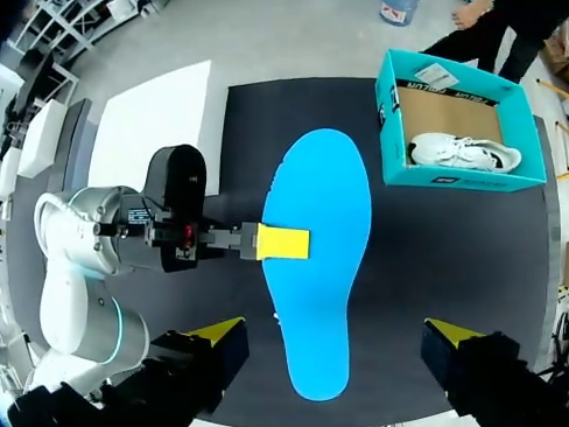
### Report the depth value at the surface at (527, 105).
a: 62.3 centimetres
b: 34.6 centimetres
b

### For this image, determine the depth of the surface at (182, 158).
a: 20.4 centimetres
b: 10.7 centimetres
a

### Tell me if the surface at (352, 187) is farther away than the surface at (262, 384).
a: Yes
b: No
b

